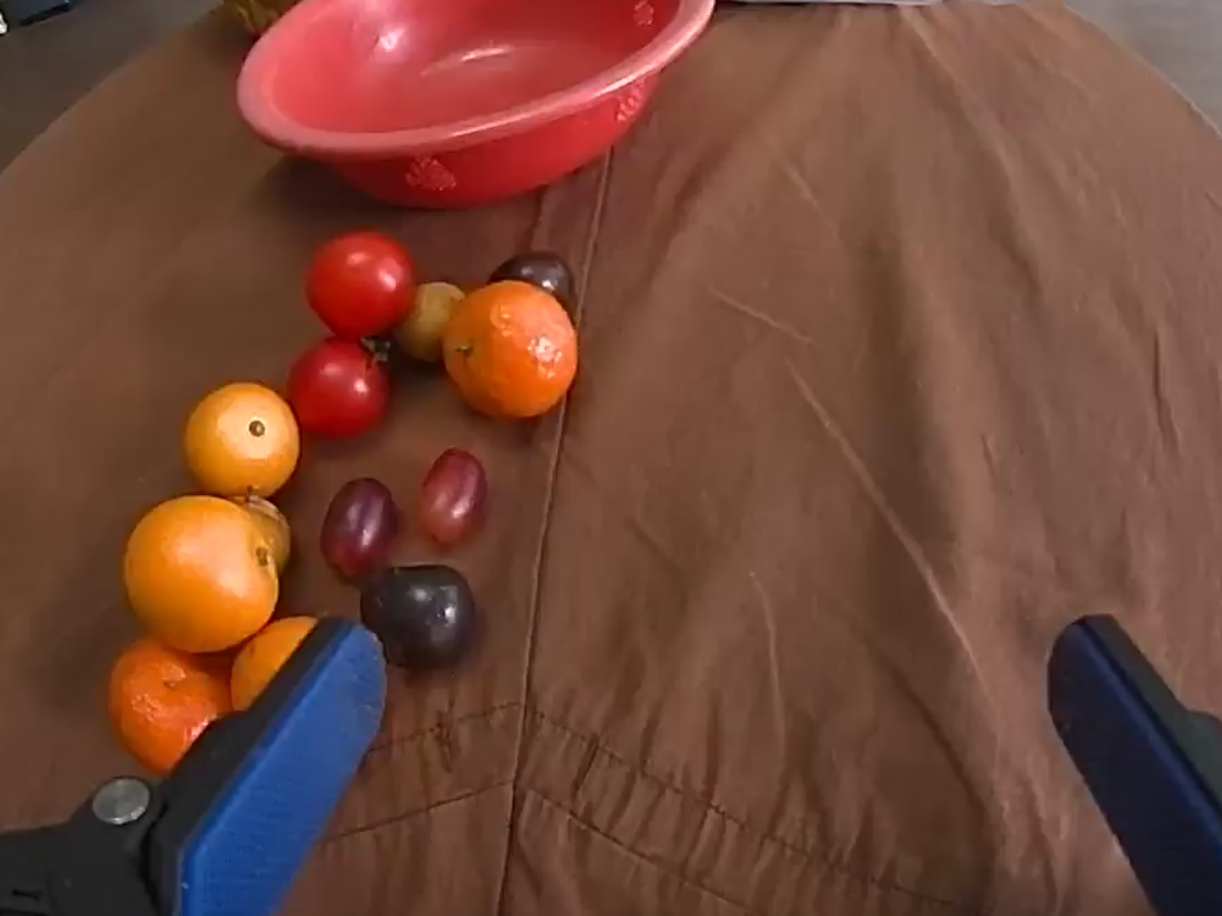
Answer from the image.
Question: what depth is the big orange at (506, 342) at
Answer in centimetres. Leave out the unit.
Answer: 22.3

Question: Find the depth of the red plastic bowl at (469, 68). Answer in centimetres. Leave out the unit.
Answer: 36.8

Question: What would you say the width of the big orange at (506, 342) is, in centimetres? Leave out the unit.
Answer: 3.7

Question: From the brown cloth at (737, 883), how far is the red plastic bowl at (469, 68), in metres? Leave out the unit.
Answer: 0.353

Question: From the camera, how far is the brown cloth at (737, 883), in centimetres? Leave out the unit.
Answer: 16.5

